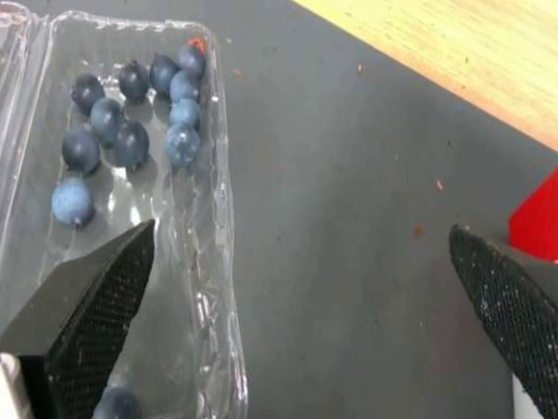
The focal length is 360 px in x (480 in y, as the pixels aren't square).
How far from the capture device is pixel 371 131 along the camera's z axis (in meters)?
0.262

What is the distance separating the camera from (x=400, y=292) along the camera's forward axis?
204mm

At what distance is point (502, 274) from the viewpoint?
0.317ft

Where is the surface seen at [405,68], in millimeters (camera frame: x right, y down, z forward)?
(109, -91, 307)

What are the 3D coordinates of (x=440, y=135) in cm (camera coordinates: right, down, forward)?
(12.5, -4.3, 27.5)

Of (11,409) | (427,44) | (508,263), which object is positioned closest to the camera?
(11,409)

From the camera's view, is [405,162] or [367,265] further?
[405,162]

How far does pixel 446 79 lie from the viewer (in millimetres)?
313

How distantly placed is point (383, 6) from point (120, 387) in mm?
337

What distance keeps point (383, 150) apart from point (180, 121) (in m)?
0.141

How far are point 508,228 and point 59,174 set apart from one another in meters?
0.285

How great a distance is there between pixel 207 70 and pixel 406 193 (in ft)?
0.498

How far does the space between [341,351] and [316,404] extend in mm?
25

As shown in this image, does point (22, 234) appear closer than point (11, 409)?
No

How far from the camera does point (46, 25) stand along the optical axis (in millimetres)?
238

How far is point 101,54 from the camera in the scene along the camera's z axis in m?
0.244

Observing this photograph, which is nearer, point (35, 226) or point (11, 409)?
point (11, 409)

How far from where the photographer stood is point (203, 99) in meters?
0.236

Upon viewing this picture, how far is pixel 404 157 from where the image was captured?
256 millimetres

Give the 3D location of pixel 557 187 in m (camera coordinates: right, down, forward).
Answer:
(0.152, -0.009, 0.195)

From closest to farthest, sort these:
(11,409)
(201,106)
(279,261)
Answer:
(11,409), (279,261), (201,106)

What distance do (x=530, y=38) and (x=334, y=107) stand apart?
0.264 metres

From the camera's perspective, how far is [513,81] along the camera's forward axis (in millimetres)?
334
